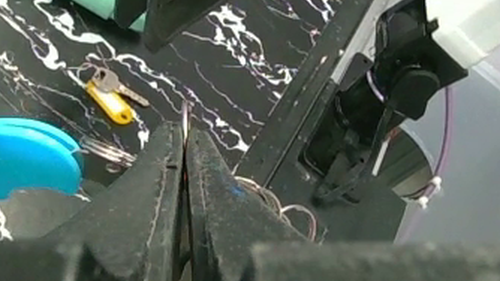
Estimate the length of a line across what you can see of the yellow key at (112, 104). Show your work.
Physical size ≈ 4.8 cm
Edges: (89, 82), (130, 122)
Size in the image = √((130 - 89)² + (122 - 82)²) = 57 px
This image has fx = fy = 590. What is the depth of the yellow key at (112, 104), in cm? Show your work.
Depth = focal length × physical size / size in the image = 590 × 4.8 / 57 = 49.7 cm
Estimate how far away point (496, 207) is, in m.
0.64
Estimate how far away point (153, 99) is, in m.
0.52
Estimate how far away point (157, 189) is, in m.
0.10
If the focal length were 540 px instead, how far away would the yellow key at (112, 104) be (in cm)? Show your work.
Depth = focal length × physical size / size in the image = 540 × 4.8 / 57 = 45.5 cm
